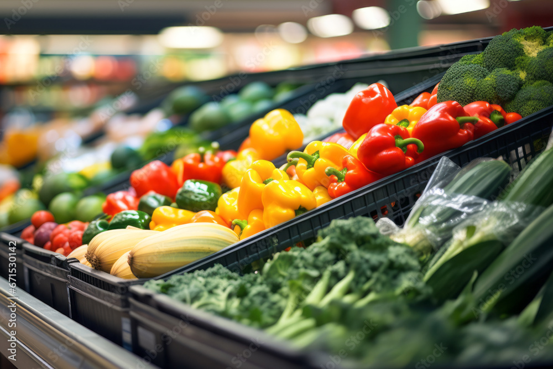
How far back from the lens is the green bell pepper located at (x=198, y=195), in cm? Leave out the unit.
117.1
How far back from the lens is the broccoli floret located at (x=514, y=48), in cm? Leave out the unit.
104.0
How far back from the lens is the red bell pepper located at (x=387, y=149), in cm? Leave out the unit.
95.1
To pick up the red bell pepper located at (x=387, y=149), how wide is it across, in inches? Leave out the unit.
3.7
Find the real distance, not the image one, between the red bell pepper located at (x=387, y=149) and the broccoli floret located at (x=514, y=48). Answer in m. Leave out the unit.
0.279
